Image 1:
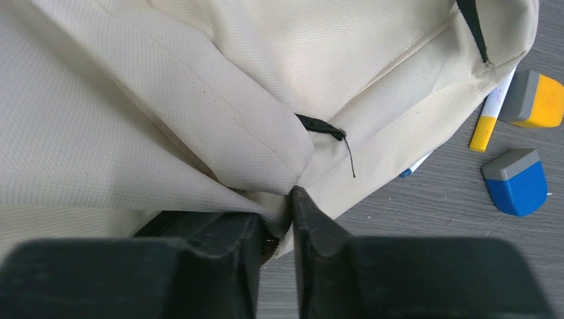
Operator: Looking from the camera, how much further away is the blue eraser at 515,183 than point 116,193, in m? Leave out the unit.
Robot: 0.166
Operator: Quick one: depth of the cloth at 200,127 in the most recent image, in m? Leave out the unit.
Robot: 0.104
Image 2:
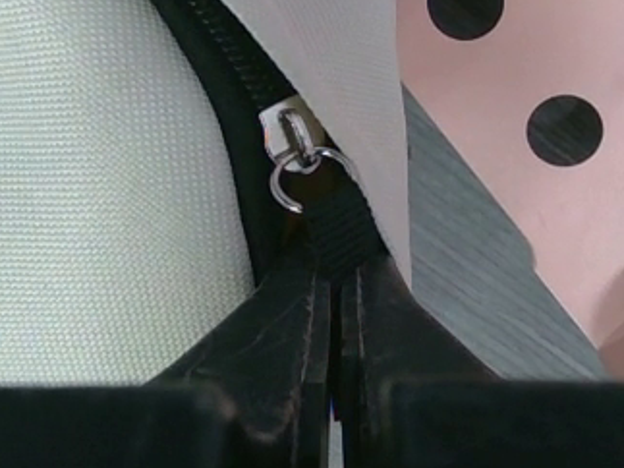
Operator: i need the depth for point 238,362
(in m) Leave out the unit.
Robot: 0.087
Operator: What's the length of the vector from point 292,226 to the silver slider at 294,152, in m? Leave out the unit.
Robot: 0.012
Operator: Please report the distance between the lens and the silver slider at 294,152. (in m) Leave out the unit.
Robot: 0.123
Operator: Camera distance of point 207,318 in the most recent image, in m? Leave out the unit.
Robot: 0.131
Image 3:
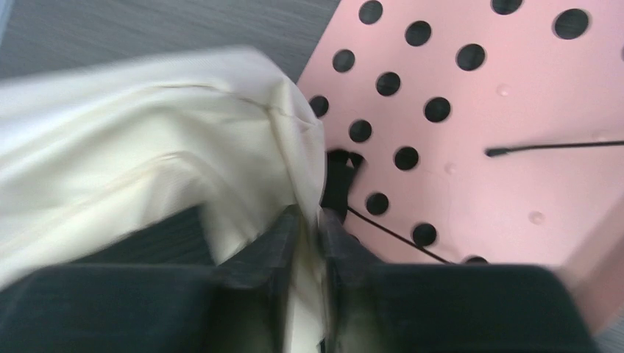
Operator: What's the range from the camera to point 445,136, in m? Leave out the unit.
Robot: 0.238
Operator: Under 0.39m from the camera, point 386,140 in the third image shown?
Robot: Yes
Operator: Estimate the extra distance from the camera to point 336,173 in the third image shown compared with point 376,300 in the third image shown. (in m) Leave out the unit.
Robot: 0.224
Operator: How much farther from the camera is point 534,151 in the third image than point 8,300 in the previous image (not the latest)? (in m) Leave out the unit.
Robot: 0.077
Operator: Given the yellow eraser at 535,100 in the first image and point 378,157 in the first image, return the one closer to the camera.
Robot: point 378,157 in the first image
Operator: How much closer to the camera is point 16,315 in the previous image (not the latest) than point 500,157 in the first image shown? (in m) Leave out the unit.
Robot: 0.119
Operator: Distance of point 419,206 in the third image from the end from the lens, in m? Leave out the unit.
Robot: 0.248
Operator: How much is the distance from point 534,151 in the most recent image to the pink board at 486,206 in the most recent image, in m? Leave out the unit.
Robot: 0.050
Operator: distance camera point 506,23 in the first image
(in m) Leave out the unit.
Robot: 0.143
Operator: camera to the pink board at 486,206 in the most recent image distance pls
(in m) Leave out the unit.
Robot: 0.230
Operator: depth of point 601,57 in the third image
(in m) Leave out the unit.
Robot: 0.205
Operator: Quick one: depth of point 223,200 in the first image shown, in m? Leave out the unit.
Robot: 0.096
